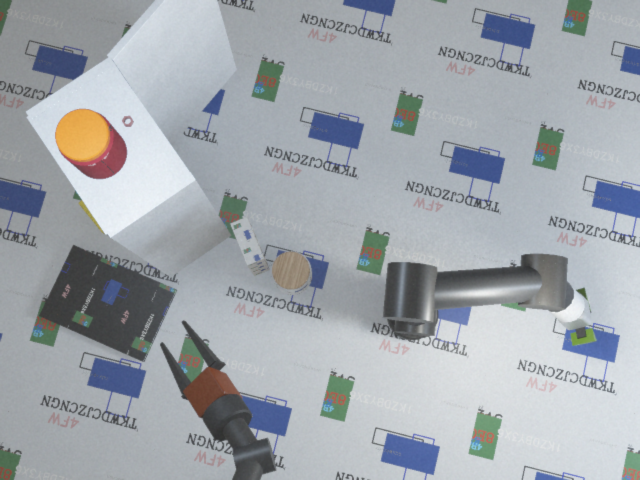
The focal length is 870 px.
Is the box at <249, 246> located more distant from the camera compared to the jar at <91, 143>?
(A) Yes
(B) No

(A) Yes

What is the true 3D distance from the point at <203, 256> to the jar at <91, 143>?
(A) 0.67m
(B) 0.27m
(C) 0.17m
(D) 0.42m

(A) 0.67m

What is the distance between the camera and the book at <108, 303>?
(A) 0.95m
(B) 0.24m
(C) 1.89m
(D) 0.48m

(C) 1.89m

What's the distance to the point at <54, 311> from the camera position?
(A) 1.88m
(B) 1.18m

(A) 1.88m

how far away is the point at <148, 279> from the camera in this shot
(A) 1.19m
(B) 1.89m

(B) 1.89m

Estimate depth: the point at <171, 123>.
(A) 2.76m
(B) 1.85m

(B) 1.85m

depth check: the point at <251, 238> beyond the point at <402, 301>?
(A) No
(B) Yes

(B) Yes

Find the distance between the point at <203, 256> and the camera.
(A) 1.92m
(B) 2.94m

(A) 1.92m

